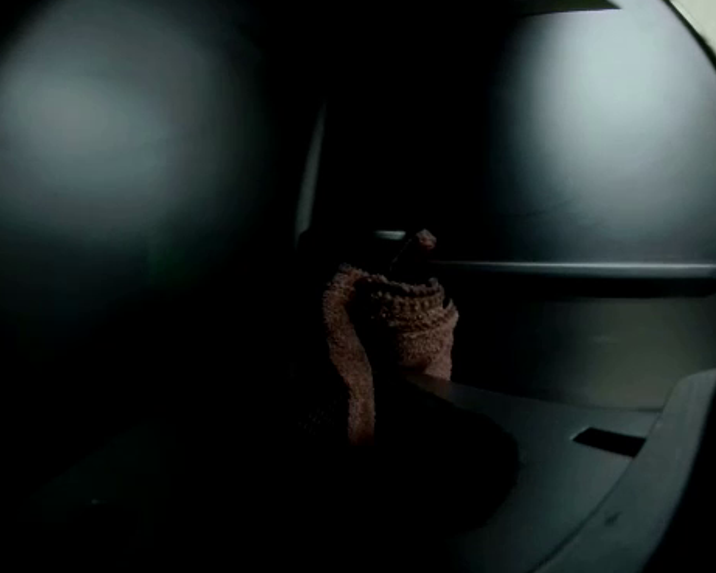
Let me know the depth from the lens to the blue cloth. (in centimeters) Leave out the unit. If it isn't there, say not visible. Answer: not visible
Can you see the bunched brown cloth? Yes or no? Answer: Yes
